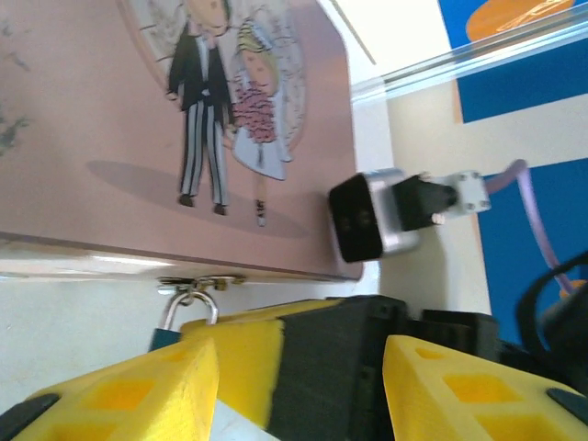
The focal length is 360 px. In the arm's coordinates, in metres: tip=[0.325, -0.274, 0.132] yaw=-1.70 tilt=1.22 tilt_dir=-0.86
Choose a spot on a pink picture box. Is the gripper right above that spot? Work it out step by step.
Pink picture box: at (111, 138)
Spot straight below the gripper: (56, 352)
Error right in the picture: about -0.042 m (measured in the arm's xy plane; from this camera angle, the point appears right of the landing spot)
Error up in the picture: about 0.052 m
Picture right, in the arm's axes = (cos(yaw), sin(yaw)) = (cos(-1.70), sin(-1.70)) = (-0.129, -0.992)
Picture up, in the arm's axes = (-sin(yaw), cos(yaw)) = (0.992, -0.129)
Move = error right * picture right + error up * picture up = -0.042 * (-0.129, -0.992) + 0.052 * (0.992, -0.129) = (0.057, 0.035) m
Goal = tip + move = (0.325, -0.274) + (0.057, 0.035) = (0.382, -0.239) m
Distance to move = sqrt(0.057^2 + 0.035^2) = 0.067 m
Lined up (within 0.02 m)? 0.067 >= 0.02, so no
